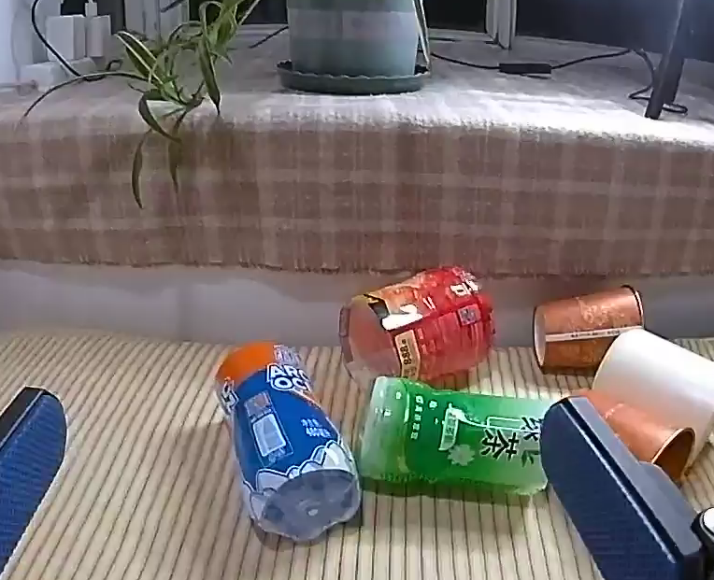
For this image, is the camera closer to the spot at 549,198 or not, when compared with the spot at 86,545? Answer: Nope
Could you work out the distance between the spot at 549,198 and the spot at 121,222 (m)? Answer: Looks like 0.35 meters.
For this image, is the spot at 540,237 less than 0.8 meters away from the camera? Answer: Yep
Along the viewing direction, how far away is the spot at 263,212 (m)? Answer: Depth: 0.44 meters.
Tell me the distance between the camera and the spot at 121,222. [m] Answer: That's 0.44 meters.
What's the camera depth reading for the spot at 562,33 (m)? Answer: Around 1.07 meters.
